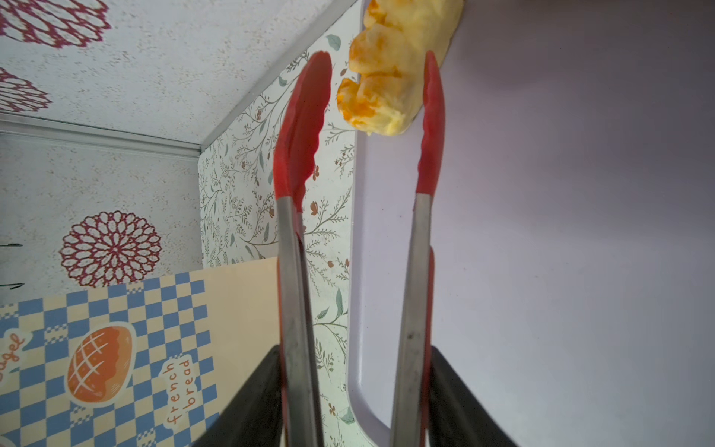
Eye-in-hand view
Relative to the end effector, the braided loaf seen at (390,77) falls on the right.
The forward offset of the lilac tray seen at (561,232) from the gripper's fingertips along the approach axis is 5 centimeters.
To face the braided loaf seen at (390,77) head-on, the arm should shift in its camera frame up.
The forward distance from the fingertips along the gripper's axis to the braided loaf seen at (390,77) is 12 centimeters.
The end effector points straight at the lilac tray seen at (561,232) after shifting 11 centimeters to the right and 2 centimeters up.
